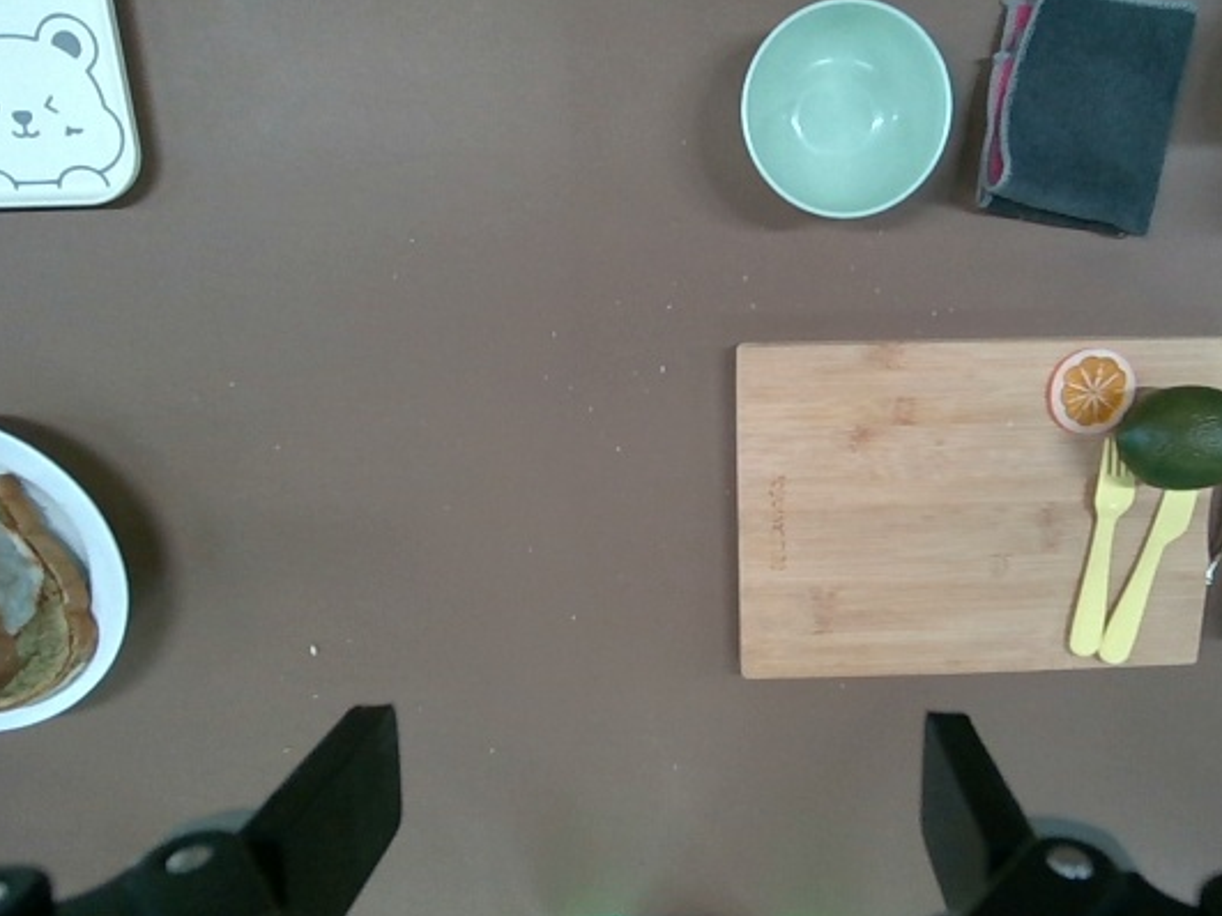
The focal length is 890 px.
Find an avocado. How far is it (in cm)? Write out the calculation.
Pixel: (1190, 438)
Edges: (1190, 385), (1190, 489)
Size in pixels = 489 - 385 = 104 px
Real size ≈ 6.4 cm
Depth = focal length * real size / size in pixels = 890 * 6.4 / 104 = 54.8 cm
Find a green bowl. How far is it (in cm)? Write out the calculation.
Pixel: (848, 93)
Edges: (770, 184), (923, 31)
Size in pixels = sqrt((923 - 770)^2 + (184 - 31)^2) = 216 px
Real size ≈ 11.9 cm
Depth = focal length * real size / size in pixels = 890 * 11.9 / 216 = 49.0 cm
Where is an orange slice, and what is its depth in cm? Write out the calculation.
Pixel: (1094, 383)
Edges: (1093, 348), (1093, 433)
Size in pixels = 433 - 348 = 85 px
Real size ≈ 5.7 cm
Depth = focal length * real size / size in pixels = 890 * 5.7 / 85 = 59.7 cm
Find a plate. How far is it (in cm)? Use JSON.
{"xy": [70, 509], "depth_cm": 56.9}
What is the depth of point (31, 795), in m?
0.655
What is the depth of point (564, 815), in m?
0.667
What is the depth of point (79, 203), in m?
0.552
